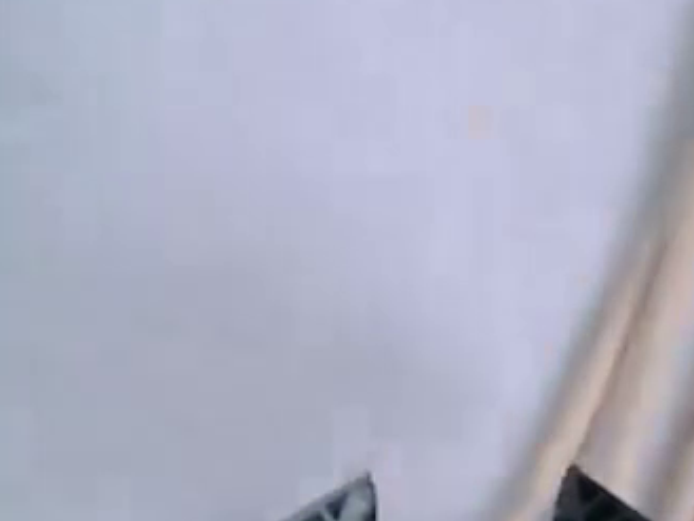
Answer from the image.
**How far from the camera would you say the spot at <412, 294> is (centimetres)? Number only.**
17.1

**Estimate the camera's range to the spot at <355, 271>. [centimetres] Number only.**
17.3

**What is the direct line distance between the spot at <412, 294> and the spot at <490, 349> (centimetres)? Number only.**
1.7

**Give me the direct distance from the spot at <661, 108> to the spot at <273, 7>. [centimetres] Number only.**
7.1

